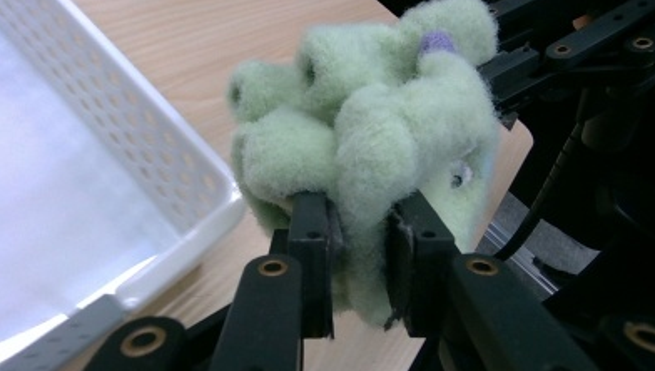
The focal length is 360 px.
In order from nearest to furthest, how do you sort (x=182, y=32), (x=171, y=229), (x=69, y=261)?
1. (x=69, y=261)
2. (x=171, y=229)
3. (x=182, y=32)

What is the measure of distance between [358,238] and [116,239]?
0.18m

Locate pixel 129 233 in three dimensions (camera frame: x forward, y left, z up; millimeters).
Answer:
(210, 115, -28)

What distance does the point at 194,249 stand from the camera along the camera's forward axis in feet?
0.45

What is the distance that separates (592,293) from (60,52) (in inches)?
19.19

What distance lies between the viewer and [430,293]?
0.226 ft

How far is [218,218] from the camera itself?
14.6cm

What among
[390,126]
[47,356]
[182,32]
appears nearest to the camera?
[390,126]

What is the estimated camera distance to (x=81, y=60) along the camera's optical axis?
19.2 cm

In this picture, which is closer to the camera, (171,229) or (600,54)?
(600,54)

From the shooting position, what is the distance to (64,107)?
23.5cm

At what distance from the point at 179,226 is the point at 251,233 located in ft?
0.15

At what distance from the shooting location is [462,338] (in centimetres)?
6.0

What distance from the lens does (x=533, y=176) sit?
1.28 metres

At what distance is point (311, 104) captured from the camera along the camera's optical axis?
0.314ft

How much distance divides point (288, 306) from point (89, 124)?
0.23m

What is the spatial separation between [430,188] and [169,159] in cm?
13.9

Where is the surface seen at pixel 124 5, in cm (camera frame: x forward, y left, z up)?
(30.7, 17.4, 15.4)

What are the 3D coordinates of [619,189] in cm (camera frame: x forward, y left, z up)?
(33.4, -27.0, -0.4)

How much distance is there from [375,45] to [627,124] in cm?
17.1

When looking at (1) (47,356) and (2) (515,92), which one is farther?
(2) (515,92)

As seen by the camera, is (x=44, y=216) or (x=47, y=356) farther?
(x=44, y=216)

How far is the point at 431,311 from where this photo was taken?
0.07 metres
